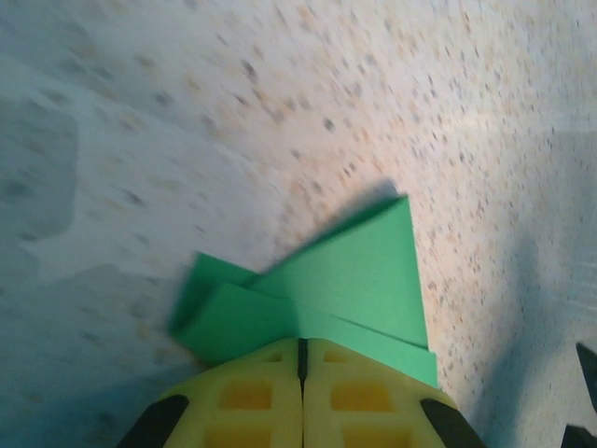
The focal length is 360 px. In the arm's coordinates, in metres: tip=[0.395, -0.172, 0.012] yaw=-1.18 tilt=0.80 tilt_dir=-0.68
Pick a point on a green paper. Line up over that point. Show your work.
Green paper: at (357, 274)
Going straight down, the gripper lands at: (293, 351)
Offset right in the picture ~ 0.022 m
Offset up in the picture ~ 0.018 m
Picture right, in the arm's axes = (cos(yaw), sin(yaw)) = (cos(-1.18), sin(-1.18)) = (0.381, -0.925)
Picture up, in the arm's axes = (-sin(yaw), cos(yaw)) = (0.925, 0.381)
Move = offset right * picture right + offset up * picture up = 0.022 * (0.381, -0.925) + 0.018 * (0.925, 0.381) = (0.025, -0.013) m
New position = tip + move = (0.395, -0.172) + (0.025, -0.013) = (0.420, -0.185) m
Distance to move = sqrt(0.025**2 + (-0.013)**2) = 0.028 m
Lined up before the move (within 0.02 m)? 0.028 >= 0.02, so no
